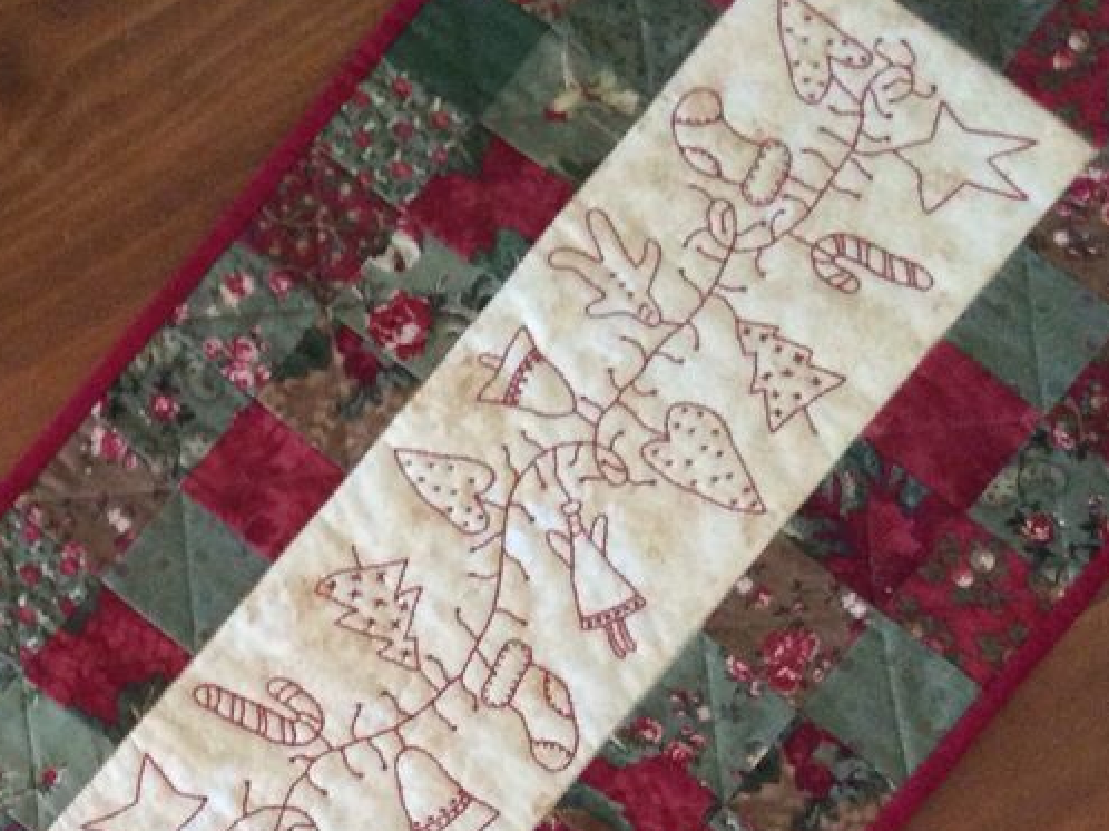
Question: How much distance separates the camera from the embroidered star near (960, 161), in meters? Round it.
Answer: About 1.08 m.

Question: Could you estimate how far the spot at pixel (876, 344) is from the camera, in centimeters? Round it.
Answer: About 108 cm.

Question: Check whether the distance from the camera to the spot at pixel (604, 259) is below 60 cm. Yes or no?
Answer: No.

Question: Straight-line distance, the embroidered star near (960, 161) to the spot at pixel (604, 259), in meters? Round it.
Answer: About 0.13 m.

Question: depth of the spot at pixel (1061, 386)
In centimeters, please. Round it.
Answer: About 108 cm.

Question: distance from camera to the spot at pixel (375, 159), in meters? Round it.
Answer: About 1.10 m.

